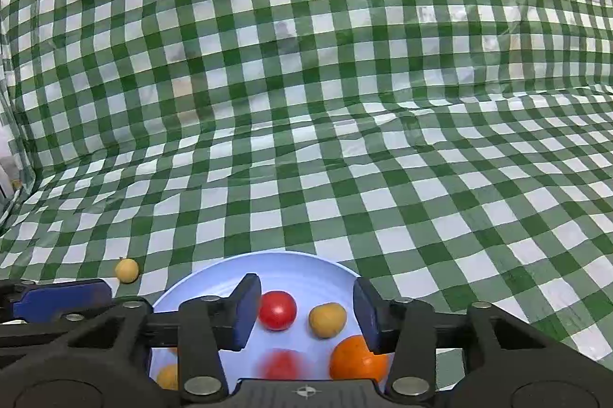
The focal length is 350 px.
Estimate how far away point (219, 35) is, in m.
0.515
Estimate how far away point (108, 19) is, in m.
0.473
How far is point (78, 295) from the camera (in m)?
0.144
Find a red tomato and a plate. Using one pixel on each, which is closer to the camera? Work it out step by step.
Red tomato: at (277, 311), depth ≈ 25.3 cm
Plate: at (311, 279), depth ≈ 29.1 cm
Compare the depths: 25.3 < 29.1
Closer to the camera: red tomato
